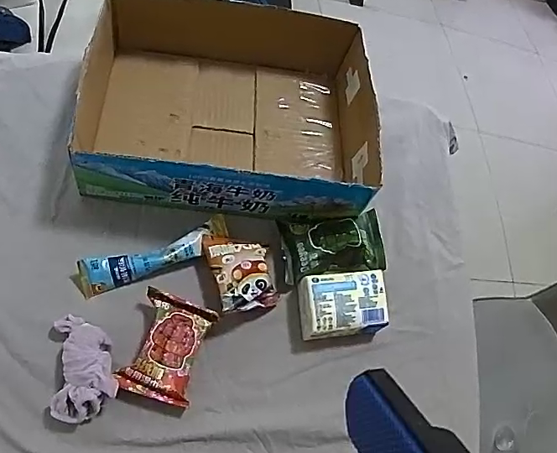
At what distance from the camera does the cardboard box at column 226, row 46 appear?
Roughly 24.9 inches

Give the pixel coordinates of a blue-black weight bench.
Blue-black weight bench not found

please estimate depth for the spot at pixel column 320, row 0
Roughly 73.5 inches

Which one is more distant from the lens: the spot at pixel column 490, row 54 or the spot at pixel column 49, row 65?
The spot at pixel column 490, row 54

